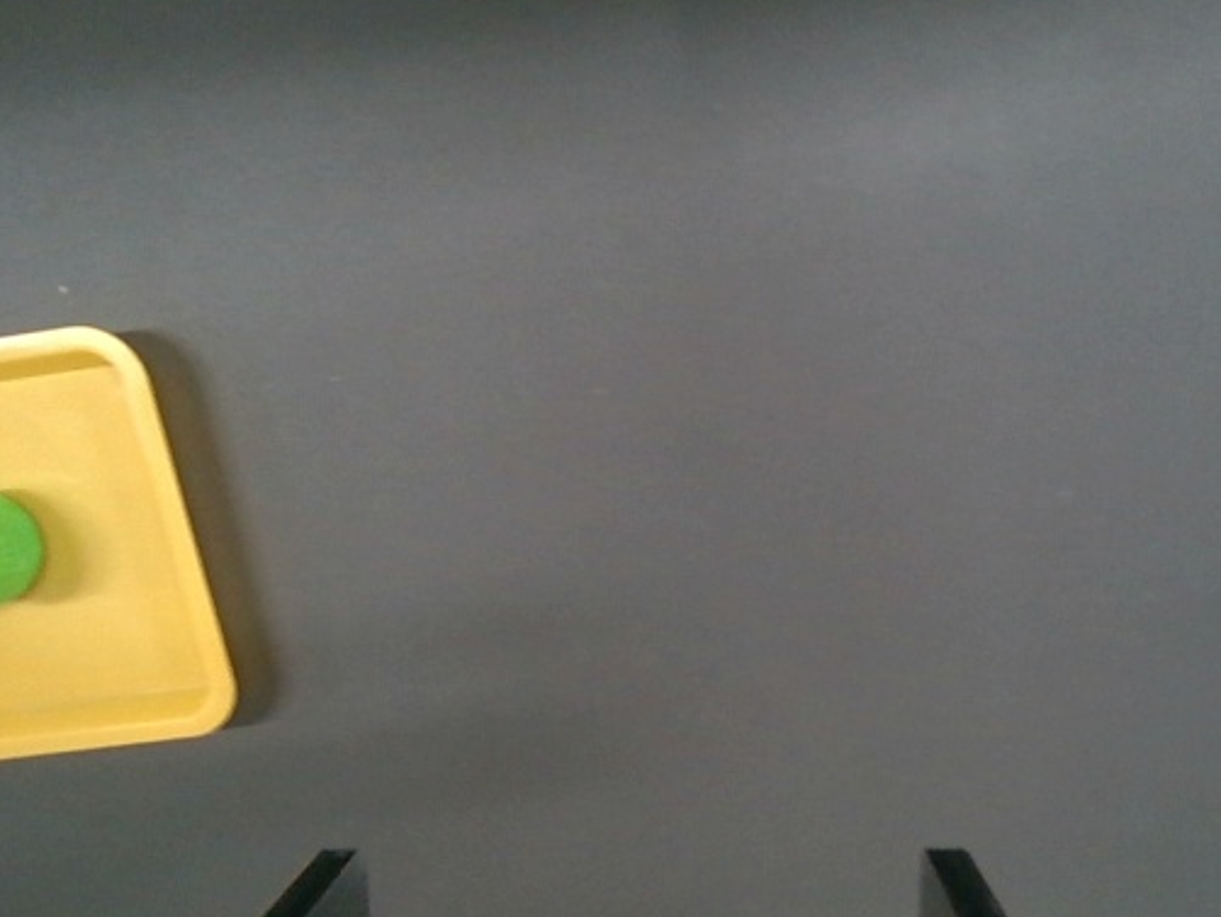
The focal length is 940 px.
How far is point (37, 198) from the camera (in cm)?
55.3
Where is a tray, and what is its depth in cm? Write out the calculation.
Position in the image: (110, 655)
Edge pixels: (23, 336), (72, 749)
Size in pixels = sqrt((72 - 23)^2 + (749 - 336)^2) = 416 px
Real size: about 26.5 cm
Depth = focal length * real size / size in pixels = 940 * 26.5 / 416 = 59.9 cm
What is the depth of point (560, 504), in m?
0.591
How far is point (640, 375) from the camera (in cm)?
56.8
